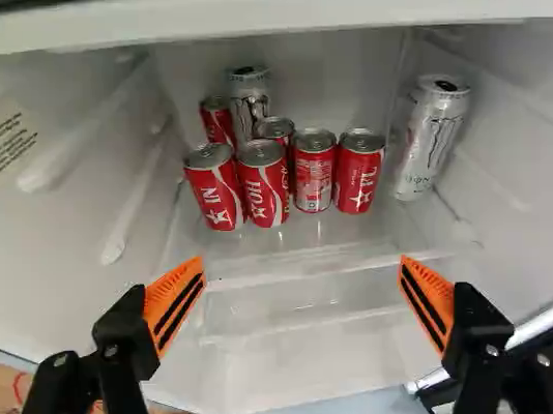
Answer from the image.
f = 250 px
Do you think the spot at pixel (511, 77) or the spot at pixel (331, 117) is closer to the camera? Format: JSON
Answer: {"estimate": "spot at pixel (511, 77)"}
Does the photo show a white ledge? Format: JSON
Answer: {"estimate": true}
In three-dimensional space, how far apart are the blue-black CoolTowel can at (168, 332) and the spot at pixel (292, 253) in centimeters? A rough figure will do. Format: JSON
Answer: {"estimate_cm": null}
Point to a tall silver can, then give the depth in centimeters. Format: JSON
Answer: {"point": [250, 100], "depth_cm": 33}
